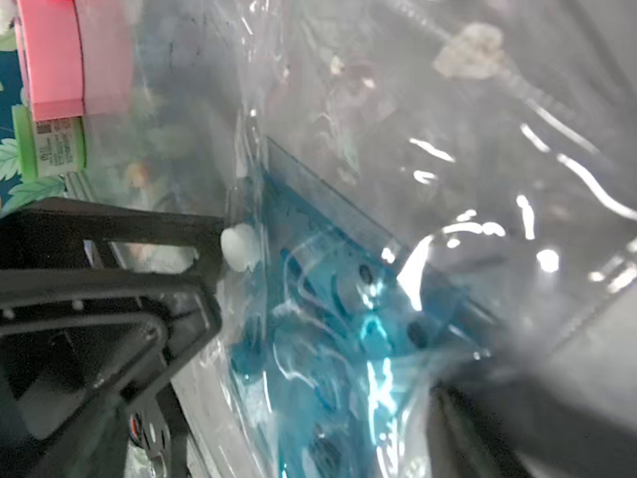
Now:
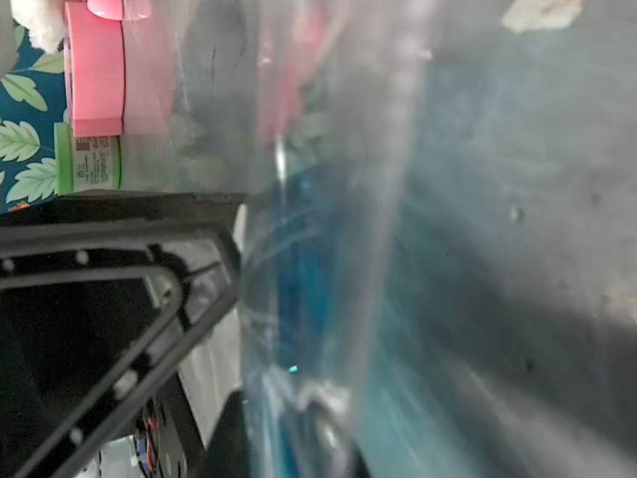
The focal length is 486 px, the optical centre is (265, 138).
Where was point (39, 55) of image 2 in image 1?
out of view
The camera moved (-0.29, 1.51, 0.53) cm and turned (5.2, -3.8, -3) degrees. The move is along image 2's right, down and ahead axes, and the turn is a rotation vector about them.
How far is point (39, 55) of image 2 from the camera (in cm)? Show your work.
In image 1: out of view, so can't triangulate
Depth by eye ~ 54.2 cm
